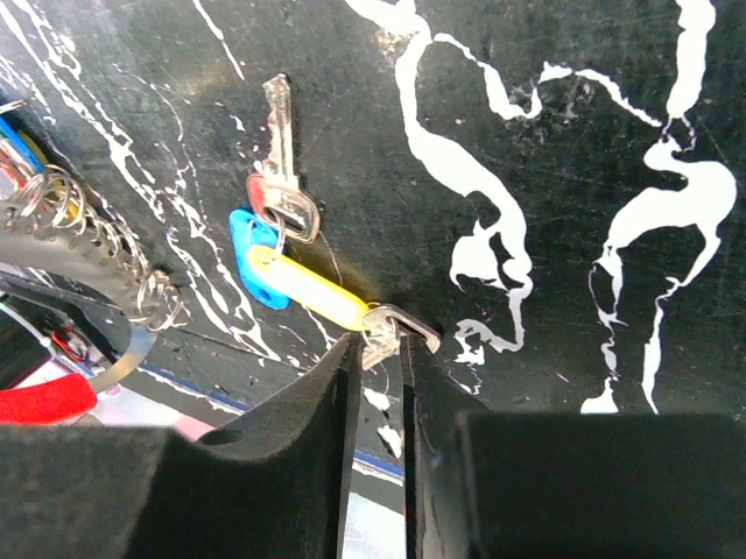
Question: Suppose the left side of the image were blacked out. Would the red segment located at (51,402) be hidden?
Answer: yes

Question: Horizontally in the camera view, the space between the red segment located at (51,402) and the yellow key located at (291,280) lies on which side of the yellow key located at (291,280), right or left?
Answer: left

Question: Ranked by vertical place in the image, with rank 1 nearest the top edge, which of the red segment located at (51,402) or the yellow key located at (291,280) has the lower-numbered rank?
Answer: the yellow key

